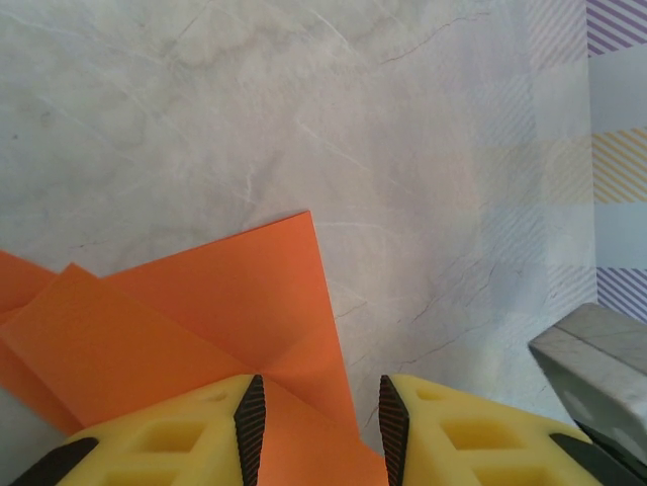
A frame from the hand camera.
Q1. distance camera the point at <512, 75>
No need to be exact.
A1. 0.24m

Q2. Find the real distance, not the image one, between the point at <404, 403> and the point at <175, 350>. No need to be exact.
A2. 0.05m

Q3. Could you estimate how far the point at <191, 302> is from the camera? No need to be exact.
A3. 0.09m

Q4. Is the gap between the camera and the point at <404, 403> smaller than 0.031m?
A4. No

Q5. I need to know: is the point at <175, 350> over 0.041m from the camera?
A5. Yes

